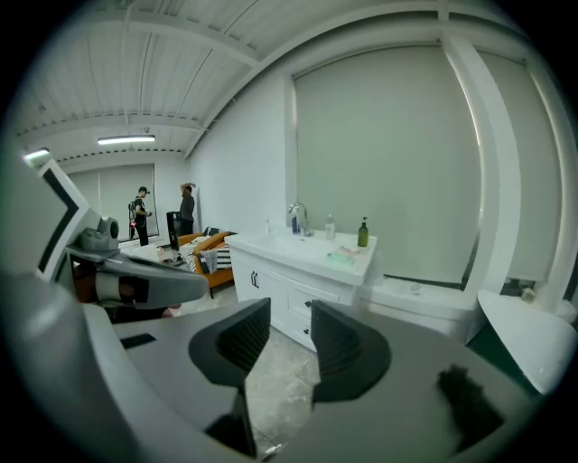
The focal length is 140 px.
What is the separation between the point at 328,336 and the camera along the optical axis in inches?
3.22

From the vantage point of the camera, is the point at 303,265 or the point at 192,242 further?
the point at 192,242

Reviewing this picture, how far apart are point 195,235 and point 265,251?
2524 mm

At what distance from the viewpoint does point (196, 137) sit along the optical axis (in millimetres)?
2396

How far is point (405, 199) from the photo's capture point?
2.572 ft

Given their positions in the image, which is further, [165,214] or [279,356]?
[165,214]

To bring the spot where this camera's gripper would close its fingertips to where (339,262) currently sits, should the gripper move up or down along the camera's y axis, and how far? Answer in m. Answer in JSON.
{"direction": "down", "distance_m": 0.074}

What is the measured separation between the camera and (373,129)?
80.2 centimetres

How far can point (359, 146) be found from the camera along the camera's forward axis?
0.899m

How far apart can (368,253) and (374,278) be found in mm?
431

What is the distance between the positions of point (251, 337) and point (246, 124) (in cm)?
207.4

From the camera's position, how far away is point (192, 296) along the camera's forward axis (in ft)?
0.371

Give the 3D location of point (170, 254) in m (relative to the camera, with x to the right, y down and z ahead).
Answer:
(-2.906, 0.524, 2.643)

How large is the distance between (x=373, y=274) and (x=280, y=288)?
2.248ft

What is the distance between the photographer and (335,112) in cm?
93.1

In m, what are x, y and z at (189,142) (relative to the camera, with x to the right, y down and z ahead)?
(-2.739, -2.450, 2.777)

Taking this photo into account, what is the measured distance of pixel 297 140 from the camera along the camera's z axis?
1.216 meters

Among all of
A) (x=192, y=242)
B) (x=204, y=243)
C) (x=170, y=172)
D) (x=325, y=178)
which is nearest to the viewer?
(x=325, y=178)

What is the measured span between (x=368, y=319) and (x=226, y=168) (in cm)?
231.7

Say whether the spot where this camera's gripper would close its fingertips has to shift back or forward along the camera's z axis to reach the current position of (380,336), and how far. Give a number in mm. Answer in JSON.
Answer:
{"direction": "back", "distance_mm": 56}

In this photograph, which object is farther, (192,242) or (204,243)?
(192,242)

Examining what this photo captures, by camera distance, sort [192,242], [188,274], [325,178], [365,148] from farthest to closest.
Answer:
[192,242]
[325,178]
[365,148]
[188,274]

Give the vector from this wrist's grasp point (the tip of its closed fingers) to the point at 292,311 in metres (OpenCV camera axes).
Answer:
(0.017, 0.406, 0.624)

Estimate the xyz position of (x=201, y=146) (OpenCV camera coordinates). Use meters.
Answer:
(-2.055, -2.016, 2.516)

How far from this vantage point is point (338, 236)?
3.069 feet

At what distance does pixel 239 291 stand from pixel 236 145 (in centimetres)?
183.0

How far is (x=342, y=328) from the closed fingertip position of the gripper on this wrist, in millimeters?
54
